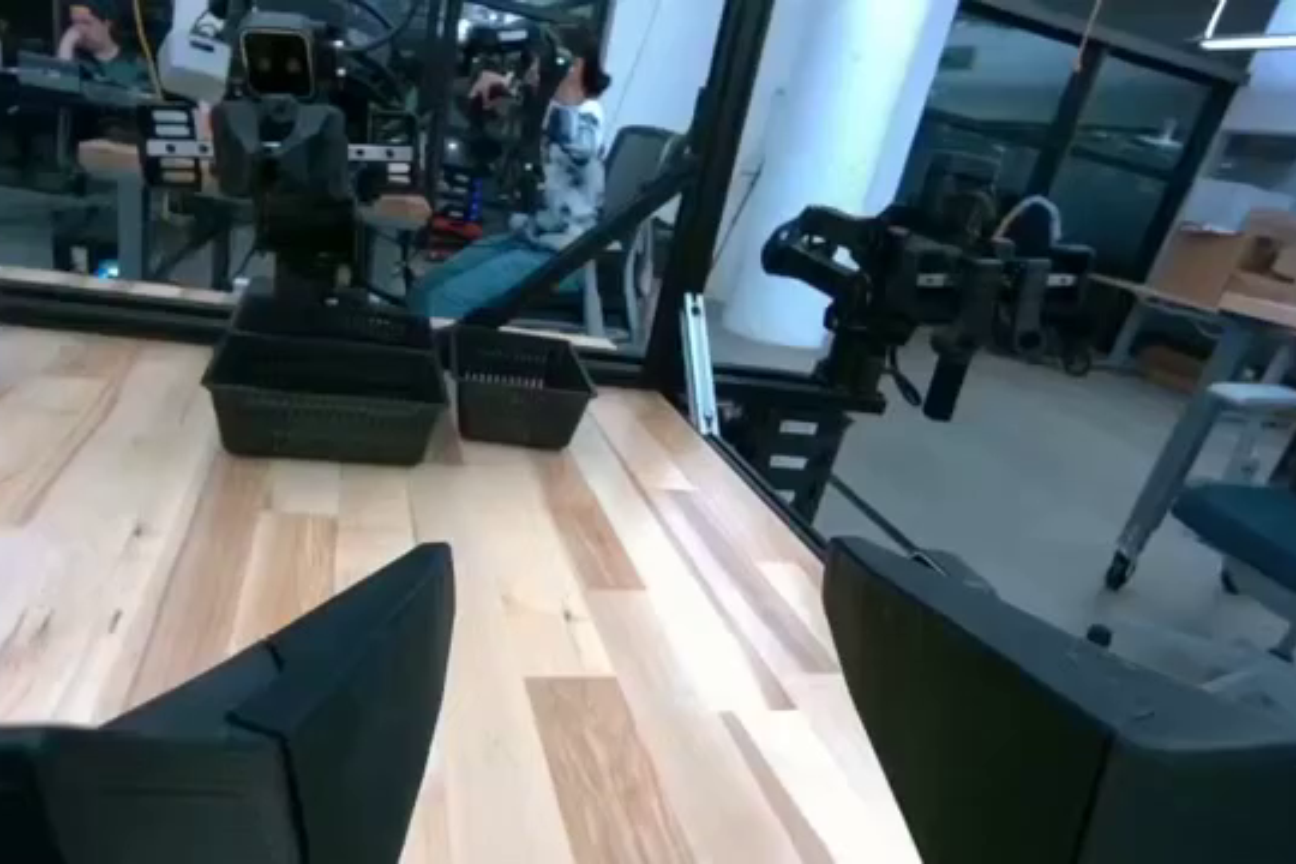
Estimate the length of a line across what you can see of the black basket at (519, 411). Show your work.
Physical size ≈ 10.4 cm
Edge pixels: (456, 381), (589, 399)
Size in the image = sqrt((589 - 456)^2 + (399 - 381)^2) = 134 px
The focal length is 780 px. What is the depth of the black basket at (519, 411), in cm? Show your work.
Depth = focal length * physical size / size in the image = 780 * 10.4 / 134 = 60.5 cm
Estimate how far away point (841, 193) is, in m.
3.677
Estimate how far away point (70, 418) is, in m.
0.514
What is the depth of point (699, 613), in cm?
44.7
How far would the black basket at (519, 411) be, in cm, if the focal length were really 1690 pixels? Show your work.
Depth = focal length * physical size / size in the image = 1690 * 10.4 / 134 = 131.2 cm
